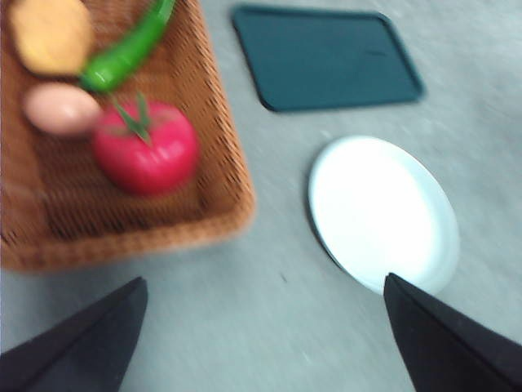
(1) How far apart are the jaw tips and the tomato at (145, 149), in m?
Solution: Around 0.198 m
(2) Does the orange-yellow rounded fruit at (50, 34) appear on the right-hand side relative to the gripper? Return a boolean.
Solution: False
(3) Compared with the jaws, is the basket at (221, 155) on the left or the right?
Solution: Left
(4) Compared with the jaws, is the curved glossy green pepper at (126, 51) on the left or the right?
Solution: Left
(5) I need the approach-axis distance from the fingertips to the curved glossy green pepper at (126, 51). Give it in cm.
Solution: Around 28.0 cm
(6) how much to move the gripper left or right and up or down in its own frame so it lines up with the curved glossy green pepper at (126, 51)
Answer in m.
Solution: Left: 0.136 m and up: 0.077 m
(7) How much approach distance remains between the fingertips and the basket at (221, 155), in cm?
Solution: Around 22.5 cm
